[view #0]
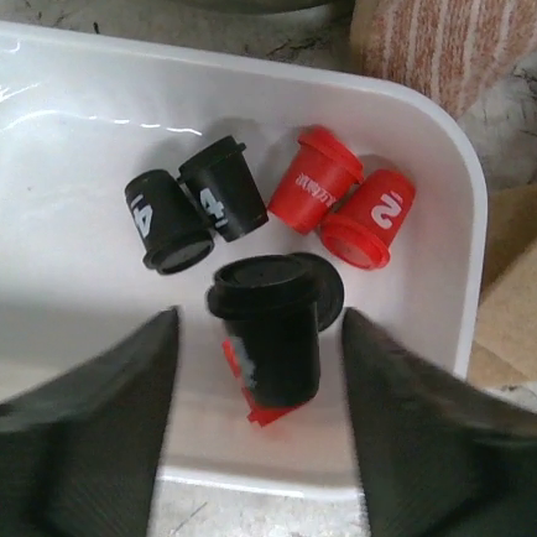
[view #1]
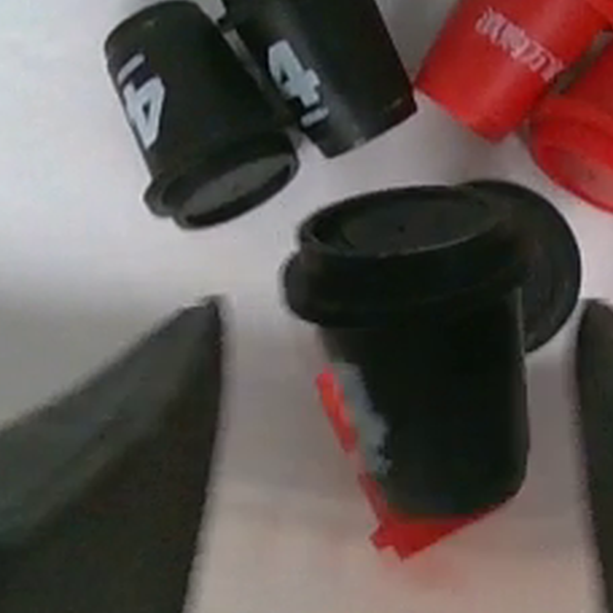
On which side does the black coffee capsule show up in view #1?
Left
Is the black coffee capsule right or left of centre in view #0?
Left
